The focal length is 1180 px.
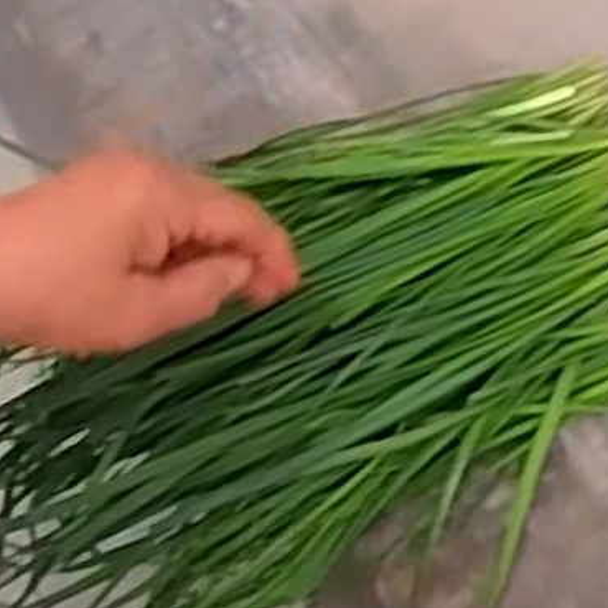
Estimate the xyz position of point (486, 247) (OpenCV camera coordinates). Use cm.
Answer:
(7.3, -2.2, 47.2)

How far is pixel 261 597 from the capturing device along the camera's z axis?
461mm

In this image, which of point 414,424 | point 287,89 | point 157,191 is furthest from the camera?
point 287,89

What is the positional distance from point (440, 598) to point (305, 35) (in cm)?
27.2

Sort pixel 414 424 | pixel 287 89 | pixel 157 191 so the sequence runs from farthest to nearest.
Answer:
pixel 287 89, pixel 414 424, pixel 157 191

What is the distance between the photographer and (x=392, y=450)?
456 millimetres

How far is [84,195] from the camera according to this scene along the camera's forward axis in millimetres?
378

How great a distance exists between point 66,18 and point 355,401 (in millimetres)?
243

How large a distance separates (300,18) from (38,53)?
12.6cm

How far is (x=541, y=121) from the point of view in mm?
489

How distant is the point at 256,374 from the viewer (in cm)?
45.9

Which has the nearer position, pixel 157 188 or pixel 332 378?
pixel 157 188

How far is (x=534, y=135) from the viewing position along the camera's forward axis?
48.6cm

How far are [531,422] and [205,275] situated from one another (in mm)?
159

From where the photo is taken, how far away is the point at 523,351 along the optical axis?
1.515 feet

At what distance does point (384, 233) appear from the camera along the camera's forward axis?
47.6cm

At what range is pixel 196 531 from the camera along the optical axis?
1.519ft

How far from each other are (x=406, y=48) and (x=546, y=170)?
122 mm

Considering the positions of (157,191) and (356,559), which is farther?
(356,559)

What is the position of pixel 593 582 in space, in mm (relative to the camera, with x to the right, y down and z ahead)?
(115, 111, 467)

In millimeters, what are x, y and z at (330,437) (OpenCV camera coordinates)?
(10, 52, 461)

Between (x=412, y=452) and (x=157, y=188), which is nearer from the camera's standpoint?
(x=157, y=188)
